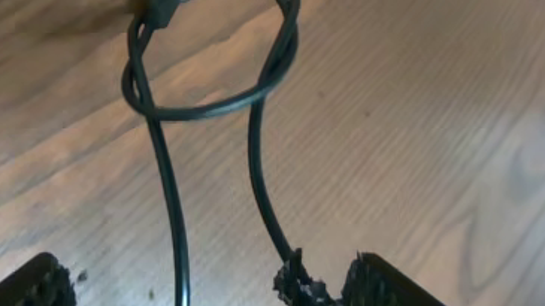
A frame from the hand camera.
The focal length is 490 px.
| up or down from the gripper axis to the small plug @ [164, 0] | Up. |
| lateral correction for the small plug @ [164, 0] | Left. |
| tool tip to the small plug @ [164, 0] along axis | 14cm. |
